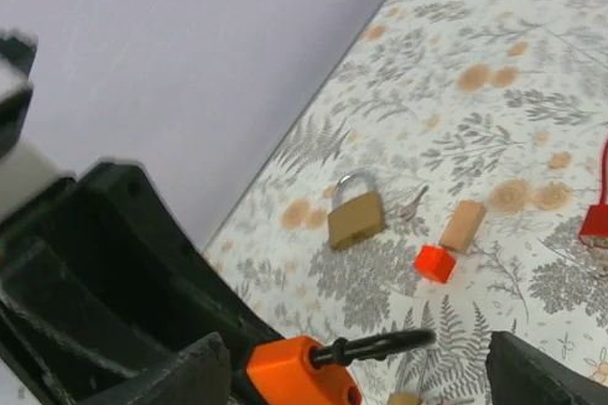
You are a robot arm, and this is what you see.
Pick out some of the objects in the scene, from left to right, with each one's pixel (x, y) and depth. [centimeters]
1. brass padlock: [351, 223]; 58.5 cm
2. orange cube: [434, 263]; 48.5 cm
3. wooden block: [467, 216]; 50.5 cm

